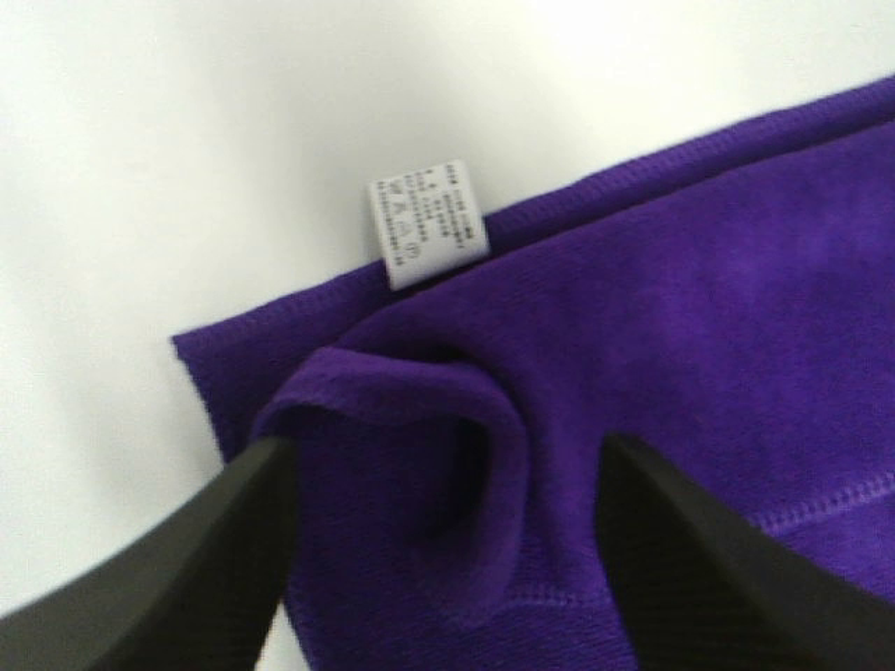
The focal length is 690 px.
In the pointing direction, the distance still to close between the jaws and the towel seen at 671,351 is 54 mm.
Before approaching the towel seen at 671,351, the arm must first move 57 mm to the right and 1 mm up.
